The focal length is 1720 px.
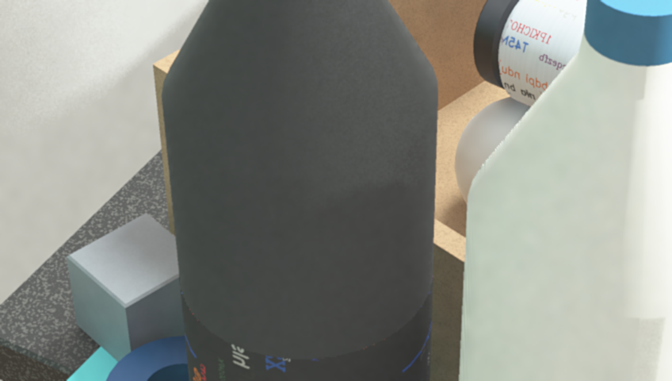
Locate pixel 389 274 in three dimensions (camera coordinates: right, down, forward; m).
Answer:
(0.017, 0.027, 0.553)

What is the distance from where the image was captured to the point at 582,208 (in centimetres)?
46.3

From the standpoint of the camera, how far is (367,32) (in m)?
0.51

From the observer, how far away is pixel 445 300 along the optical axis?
671 millimetres

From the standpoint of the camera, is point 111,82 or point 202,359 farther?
point 111,82

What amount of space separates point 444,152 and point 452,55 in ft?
0.17

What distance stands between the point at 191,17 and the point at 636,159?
996mm

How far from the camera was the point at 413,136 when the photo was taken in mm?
527

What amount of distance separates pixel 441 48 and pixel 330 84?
385mm

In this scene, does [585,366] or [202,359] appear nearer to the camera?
[585,366]

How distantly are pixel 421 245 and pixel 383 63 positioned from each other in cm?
7.3

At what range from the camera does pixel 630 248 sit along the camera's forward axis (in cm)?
46.2

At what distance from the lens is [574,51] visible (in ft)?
2.47

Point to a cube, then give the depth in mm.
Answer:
[127, 286], 752 mm

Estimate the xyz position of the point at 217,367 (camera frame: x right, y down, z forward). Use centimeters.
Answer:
(-4.0, 6.0, 58.3)

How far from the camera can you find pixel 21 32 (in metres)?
1.22

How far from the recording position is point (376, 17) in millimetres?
518

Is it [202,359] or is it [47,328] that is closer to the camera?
[202,359]
